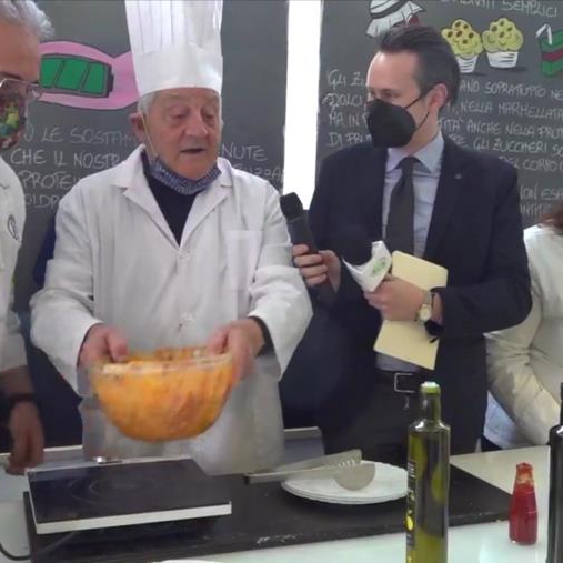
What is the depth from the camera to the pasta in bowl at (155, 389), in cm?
133.6
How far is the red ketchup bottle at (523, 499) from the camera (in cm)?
124.5
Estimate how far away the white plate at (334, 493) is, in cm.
137.3
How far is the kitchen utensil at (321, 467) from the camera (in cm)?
142.1
